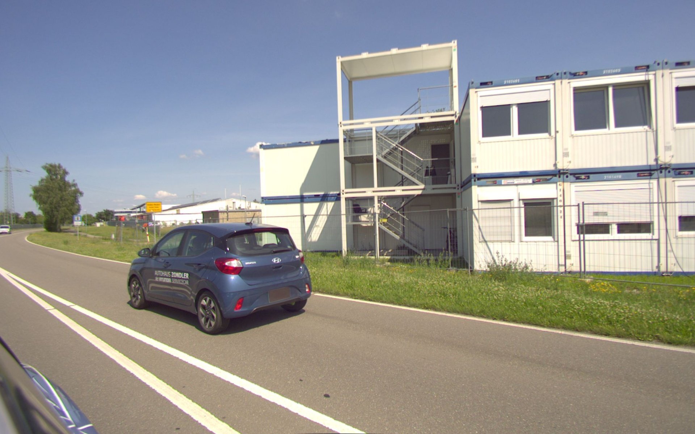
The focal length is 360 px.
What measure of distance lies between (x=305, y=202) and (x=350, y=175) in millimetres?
2693

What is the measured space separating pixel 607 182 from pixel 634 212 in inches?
40.2

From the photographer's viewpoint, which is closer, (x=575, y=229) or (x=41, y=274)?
(x=575, y=229)

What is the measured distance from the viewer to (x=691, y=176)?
30.9 ft

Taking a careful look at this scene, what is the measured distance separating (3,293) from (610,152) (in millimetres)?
15354

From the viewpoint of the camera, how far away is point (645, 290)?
23.3ft

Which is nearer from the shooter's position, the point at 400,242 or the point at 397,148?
the point at 400,242

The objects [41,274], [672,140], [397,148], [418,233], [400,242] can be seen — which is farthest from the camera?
[397,148]

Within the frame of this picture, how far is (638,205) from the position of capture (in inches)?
383

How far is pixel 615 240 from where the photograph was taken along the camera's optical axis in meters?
9.86

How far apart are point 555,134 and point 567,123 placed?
0.41 meters

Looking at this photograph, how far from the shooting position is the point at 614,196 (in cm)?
985

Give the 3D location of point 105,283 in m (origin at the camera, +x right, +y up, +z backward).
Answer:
(-6.00, -1.67, -9.16)

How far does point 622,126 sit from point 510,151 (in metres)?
2.86

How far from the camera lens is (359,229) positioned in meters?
17.7

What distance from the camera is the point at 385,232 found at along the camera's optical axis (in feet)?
56.7

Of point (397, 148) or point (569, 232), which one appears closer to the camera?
point (569, 232)

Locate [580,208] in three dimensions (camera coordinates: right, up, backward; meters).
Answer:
(5.86, 0.19, -8.89)

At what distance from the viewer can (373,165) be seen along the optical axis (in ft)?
49.0

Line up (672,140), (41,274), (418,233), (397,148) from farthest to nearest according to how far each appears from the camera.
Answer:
(397,148) → (418,233) → (41,274) → (672,140)

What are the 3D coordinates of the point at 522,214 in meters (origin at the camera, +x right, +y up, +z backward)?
(5.18, 0.03, -10.38)

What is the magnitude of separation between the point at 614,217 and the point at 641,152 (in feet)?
5.97

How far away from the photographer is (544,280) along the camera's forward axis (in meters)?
7.99
